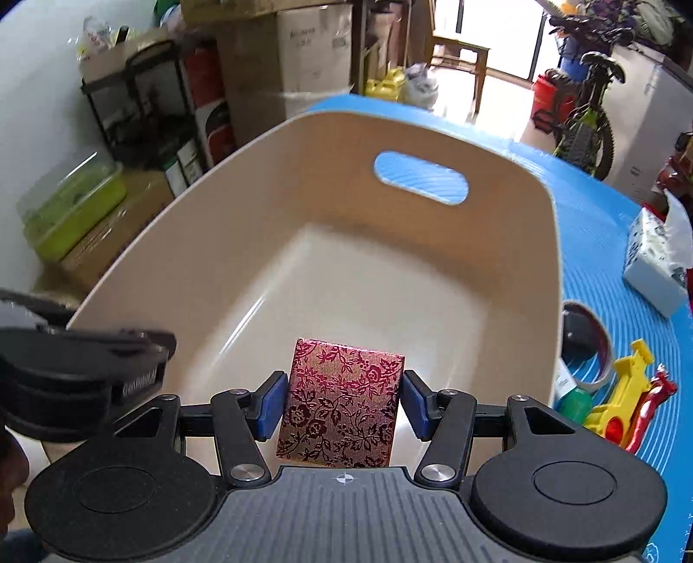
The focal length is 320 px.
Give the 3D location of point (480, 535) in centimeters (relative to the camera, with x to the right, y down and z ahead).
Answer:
(2.2, 3.8, 4.0)

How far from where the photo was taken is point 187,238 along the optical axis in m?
0.171

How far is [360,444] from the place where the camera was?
122mm

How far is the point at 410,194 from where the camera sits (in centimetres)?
25.2

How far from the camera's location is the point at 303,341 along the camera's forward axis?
132mm

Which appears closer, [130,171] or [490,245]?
[490,245]

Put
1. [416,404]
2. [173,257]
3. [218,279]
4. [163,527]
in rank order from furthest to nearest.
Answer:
[218,279] → [173,257] → [416,404] → [163,527]

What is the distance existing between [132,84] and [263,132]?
44.3 cm

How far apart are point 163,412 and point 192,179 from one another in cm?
107.4

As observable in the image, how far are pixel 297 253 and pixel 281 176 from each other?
0.075m

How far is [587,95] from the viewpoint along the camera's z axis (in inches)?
29.30

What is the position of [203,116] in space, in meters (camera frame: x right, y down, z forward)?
(-0.451, -0.589, 0.821)

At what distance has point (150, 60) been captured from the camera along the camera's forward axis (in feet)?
1.772

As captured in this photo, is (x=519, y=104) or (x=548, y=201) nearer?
(x=548, y=201)

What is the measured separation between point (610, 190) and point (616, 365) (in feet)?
1.246

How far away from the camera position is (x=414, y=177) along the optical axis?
1.184 ft

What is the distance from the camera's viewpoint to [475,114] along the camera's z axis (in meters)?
1.470

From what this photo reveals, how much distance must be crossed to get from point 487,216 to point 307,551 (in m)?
0.244

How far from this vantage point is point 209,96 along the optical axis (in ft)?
2.584

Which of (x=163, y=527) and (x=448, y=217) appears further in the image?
(x=448, y=217)

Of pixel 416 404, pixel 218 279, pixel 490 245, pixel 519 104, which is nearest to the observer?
pixel 416 404

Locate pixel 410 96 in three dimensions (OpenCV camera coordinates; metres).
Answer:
(0.309, -1.022, 1.339)

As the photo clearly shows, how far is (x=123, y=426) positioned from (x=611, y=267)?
44.4 cm
